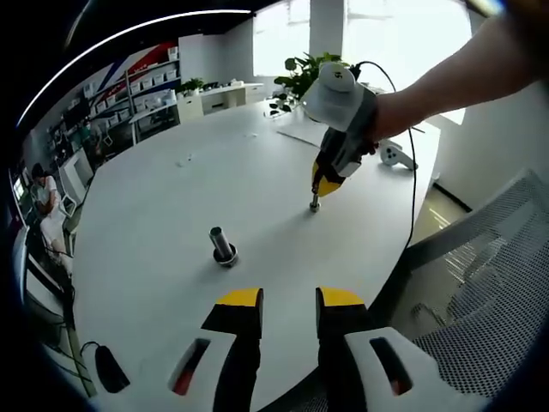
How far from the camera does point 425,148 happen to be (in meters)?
0.667

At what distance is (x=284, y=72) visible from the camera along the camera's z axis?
2.995m

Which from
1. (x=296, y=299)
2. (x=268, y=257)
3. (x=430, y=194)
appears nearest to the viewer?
(x=296, y=299)

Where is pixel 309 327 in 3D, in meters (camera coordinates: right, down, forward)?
(0.028, 0.149, 0.191)

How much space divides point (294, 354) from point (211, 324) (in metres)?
0.161

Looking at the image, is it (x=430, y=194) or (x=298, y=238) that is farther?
(x=430, y=194)

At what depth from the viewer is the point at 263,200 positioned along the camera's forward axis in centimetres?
36.3

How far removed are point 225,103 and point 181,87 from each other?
117.1 centimetres

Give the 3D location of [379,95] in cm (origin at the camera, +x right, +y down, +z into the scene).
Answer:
(12.0, -14.5, 17.9)

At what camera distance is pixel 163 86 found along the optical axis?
3.347m

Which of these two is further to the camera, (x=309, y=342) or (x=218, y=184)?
(x=218, y=184)

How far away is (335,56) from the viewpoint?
0.633 meters

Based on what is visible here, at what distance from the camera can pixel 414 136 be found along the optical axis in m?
0.787

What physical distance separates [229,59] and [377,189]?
5718mm

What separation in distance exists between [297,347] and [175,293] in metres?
0.188

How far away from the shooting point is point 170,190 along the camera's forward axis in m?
0.394

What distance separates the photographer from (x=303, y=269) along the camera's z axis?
25.3 centimetres

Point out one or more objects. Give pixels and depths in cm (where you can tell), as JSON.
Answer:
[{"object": "desk", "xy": [154, 215], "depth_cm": 33.0}, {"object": "mesh chair", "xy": [480, 257]}, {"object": "stud", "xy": [222, 245], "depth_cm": 22.7}, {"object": "washer", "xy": [315, 205], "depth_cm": 33.0}]
